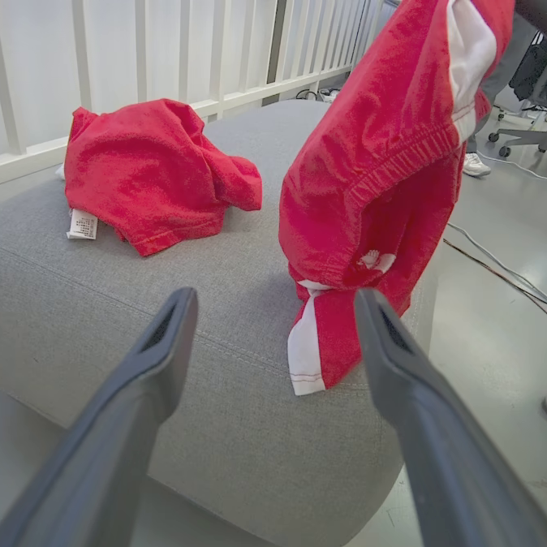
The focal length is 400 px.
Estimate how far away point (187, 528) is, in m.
0.505
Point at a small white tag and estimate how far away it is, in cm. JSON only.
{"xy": [83, 220], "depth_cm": 40.5}
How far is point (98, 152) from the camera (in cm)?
40.0
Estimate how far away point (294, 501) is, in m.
0.362
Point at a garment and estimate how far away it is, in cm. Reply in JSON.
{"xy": [155, 181], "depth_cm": 40.1}
